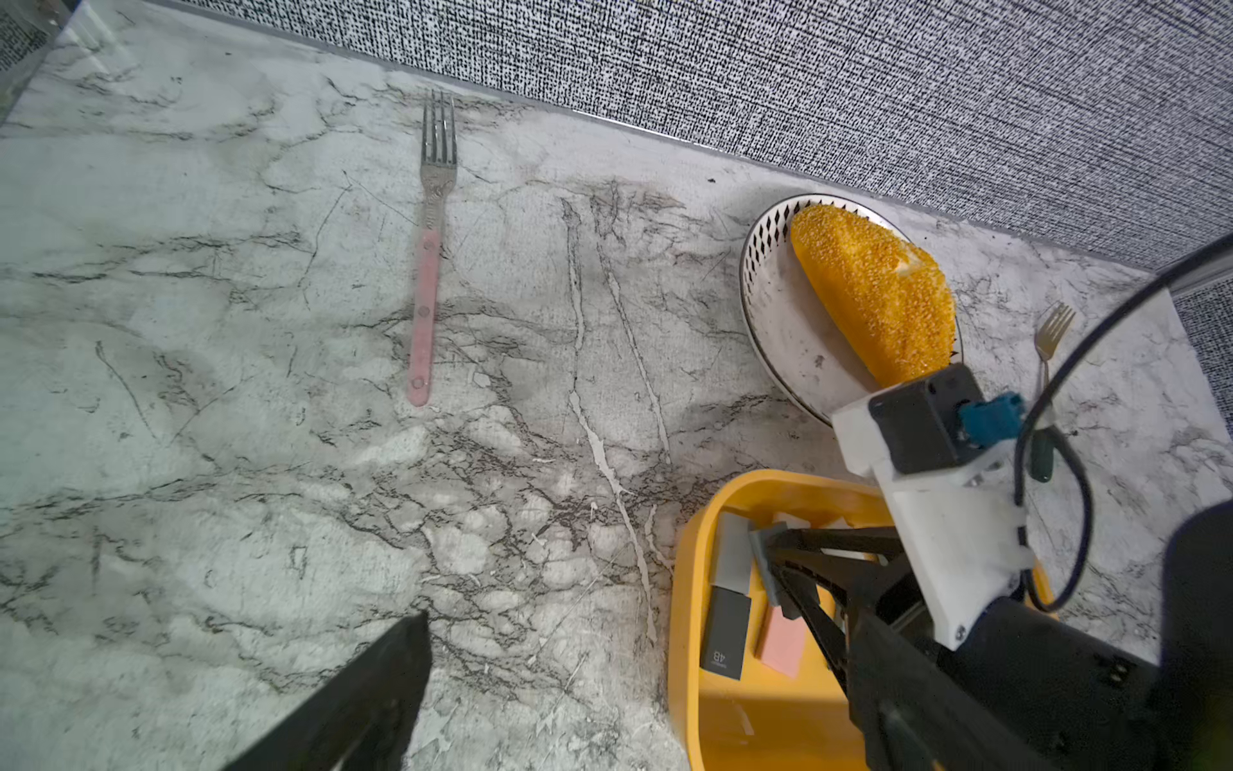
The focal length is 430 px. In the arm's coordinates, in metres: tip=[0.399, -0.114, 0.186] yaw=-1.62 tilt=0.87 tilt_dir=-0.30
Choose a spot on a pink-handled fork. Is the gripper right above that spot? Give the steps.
Pink-handled fork: pixel (428, 279)
Spot straight below the gripper: (546, 594)
Gap right in the picture ≈ -0.089 m
Gap up in the picture ≈ 0.179 m
Picture right, in the arm's axes = (cos(yaw), sin(yaw)) = (cos(-1.62), sin(-1.62)) = (-0.049, -0.999)
Picture up, in the arm's axes = (-sin(yaw), cos(yaw)) = (0.999, -0.049)
Move = gap right * picture right + gap up * picture up = -0.089 * (-0.049, -0.999) + 0.179 * (0.999, -0.049) = (0.183, 0.080) m
New position = tip + move = (0.399, -0.114) + (0.183, 0.080) = (0.582, -0.034) m
Distance to move = sqrt(0.183^2 + 0.080^2) = 0.200 m
Lined up (within 0.02 m)? 0.200 >= 0.02, so no
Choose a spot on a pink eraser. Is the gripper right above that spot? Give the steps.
Pink eraser: pixel (783, 643)
Spot straight below the gripper: (546, 594)
Gap right in the picture ≈ 0.146 m
Gap up in the picture ≈ -0.028 m
Picture right, in the arm's axes = (cos(yaw), sin(yaw)) = (cos(-1.62), sin(-1.62)) = (-0.049, -0.999)
Picture up, in the arm's axes = (-sin(yaw), cos(yaw)) = (0.999, -0.049)
Move = gap right * picture right + gap up * picture up = 0.146 * (-0.049, -0.999) + (-0.028) * (0.999, -0.049) = (-0.035, -0.144) m
New position = tip + move = (0.399, -0.114) + (-0.035, -0.144) = (0.364, -0.258) m
Distance to move = sqrt((-0.035)^2 + (-0.144)^2) = 0.148 m
Lined up (within 0.02 m)? 0.148 >= 0.02, so no
